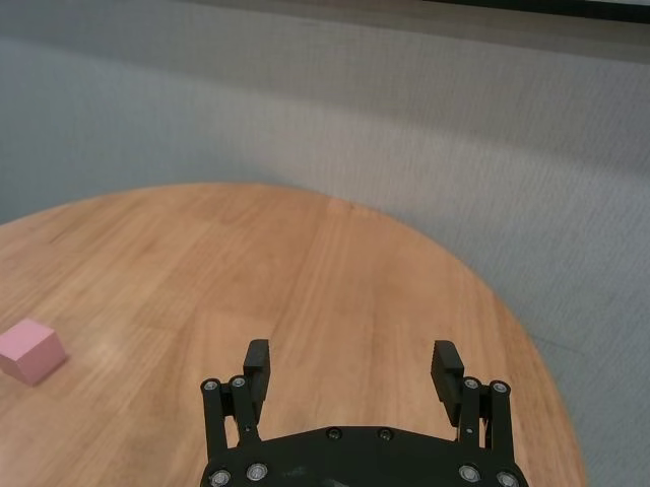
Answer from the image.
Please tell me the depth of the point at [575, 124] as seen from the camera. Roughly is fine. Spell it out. Fifteen inches.
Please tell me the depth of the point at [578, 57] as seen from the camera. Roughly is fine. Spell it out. Fourteen inches.
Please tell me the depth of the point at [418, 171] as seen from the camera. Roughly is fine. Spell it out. Nineteen inches.
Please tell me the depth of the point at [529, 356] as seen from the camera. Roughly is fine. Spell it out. Thirteen inches.
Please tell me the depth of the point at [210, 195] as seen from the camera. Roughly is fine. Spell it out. Twenty-one inches.
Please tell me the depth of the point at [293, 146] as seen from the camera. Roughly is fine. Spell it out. Twenty-one inches.
